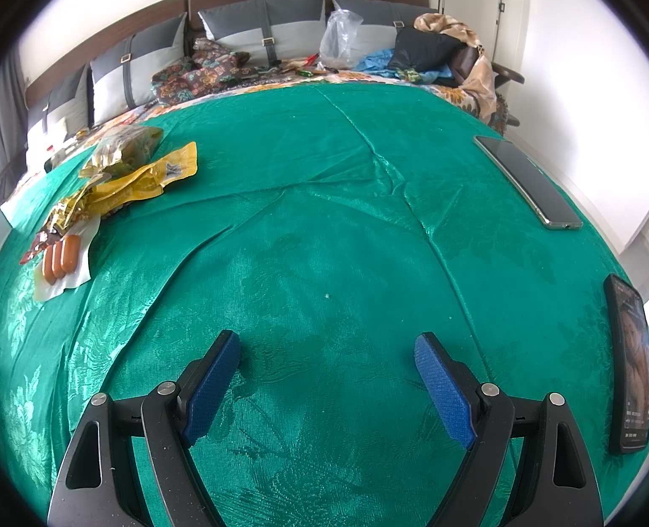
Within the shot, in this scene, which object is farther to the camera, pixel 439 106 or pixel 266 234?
pixel 439 106

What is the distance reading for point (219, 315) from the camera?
12.7cm

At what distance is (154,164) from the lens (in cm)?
19.4

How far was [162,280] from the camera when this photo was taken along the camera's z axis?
140 mm

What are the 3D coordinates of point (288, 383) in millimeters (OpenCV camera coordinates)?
(-16, 53, 106)

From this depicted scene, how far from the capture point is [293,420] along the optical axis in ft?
0.31

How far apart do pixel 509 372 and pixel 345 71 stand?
1139 mm

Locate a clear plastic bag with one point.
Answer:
[340, 38]

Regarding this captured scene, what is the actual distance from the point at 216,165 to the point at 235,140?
0.188 ft

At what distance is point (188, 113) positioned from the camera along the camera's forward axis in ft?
1.16

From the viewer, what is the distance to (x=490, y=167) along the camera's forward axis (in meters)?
0.23

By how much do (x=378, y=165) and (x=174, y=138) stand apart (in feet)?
0.90

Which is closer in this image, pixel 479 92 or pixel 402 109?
pixel 402 109

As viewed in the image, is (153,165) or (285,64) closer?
(153,165)

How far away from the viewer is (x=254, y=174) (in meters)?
0.21

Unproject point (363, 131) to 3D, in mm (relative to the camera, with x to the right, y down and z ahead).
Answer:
(43, -147, 261)

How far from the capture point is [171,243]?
15.8 cm

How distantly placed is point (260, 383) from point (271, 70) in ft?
3.21

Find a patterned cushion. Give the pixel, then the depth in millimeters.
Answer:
(201, 72), 660 millimeters
